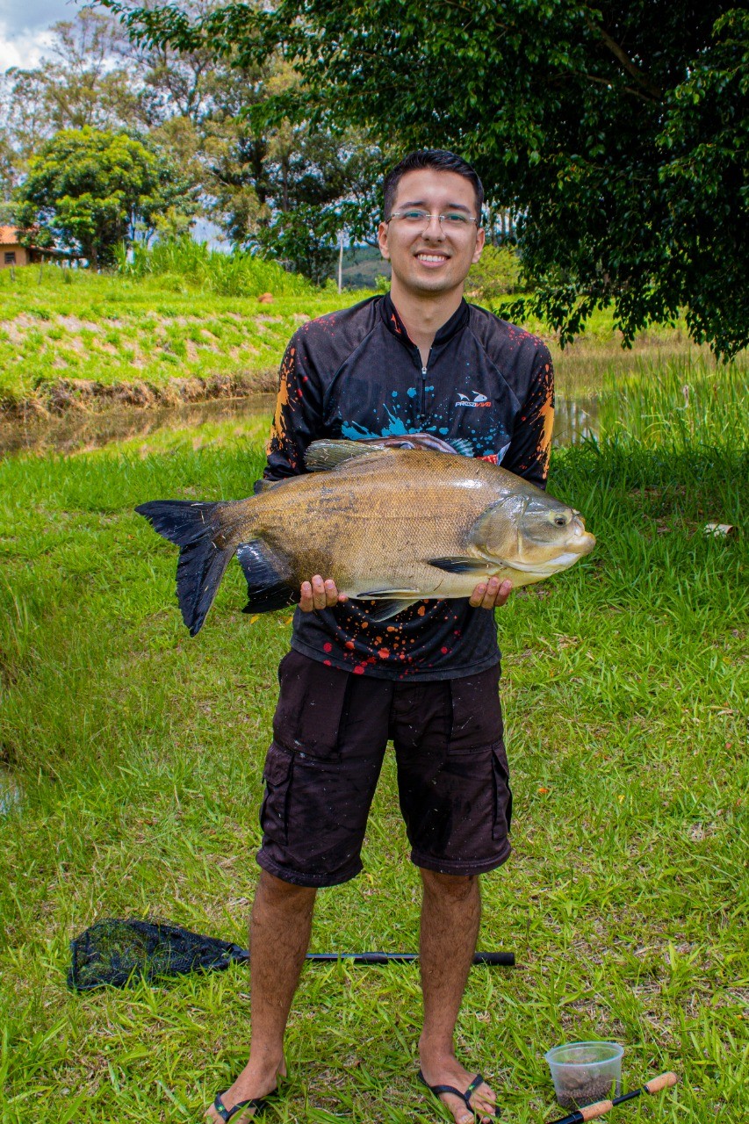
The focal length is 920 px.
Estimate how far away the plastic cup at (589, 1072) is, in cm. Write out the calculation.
Edges: (544, 1055), (623, 1055)
Actual size ≈ 20.7 cm
Size in pixels = 623 - 544 = 79 px
Depth = focal length × actual size / size in pixels = 920 × 20.7 / 79 = 241.1 cm
